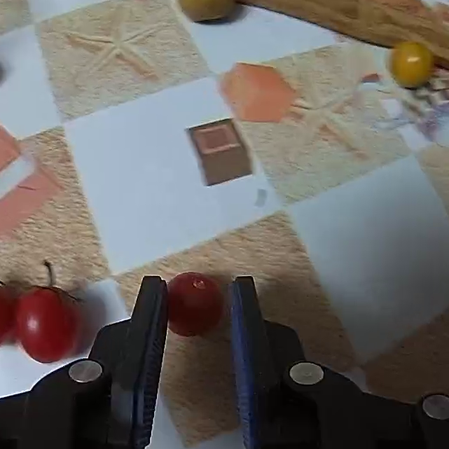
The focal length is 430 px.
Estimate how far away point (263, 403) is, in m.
0.07
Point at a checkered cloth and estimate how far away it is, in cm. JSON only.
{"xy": [127, 177], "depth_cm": 15.8}
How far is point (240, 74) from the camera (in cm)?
18.1
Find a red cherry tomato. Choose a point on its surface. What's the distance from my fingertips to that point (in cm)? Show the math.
Where the fingertips would meet: pixel (200, 291), depth ≈ 13.1 cm
Red cherry tomato: pixel (193, 302), depth ≈ 12.1 cm
Forward = object depth − fingertip depth = 12.1 − 13.1 = -1.0 cm
Right of the fingertips ≈ -0.2 cm
Down from the fingertips ≈ 0.1 cm
Total distance = √(forward² + right² + down²) = √((-1.0)² + (-0.2)² + 0.1²) = 1.0 cm
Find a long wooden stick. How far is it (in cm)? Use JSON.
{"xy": [303, 1], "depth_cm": 19.2}
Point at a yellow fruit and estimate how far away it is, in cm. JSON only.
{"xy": [411, 63], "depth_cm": 17.2}
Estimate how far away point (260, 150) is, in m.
0.17
